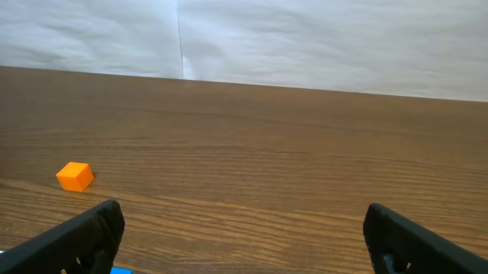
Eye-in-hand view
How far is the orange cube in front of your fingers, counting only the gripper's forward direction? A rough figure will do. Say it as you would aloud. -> seventeen centimetres
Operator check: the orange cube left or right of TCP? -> left
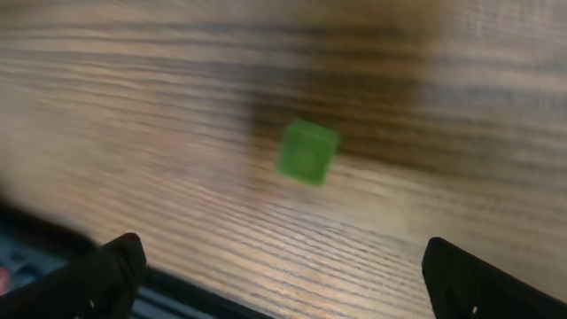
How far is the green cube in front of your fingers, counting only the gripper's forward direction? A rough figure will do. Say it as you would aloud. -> six centimetres
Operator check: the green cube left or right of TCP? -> right
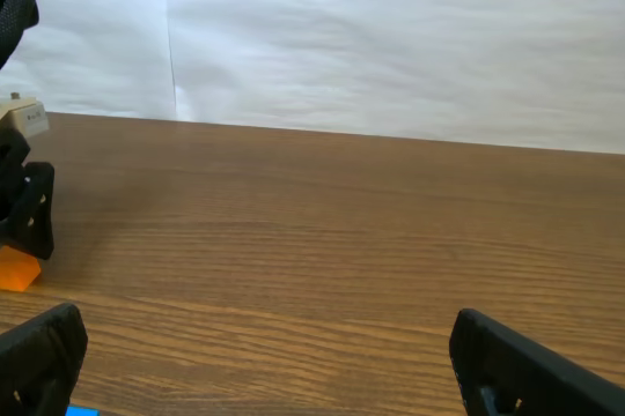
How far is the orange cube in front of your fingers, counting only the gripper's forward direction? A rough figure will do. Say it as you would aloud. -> seventeen centimetres
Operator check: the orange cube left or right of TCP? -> left
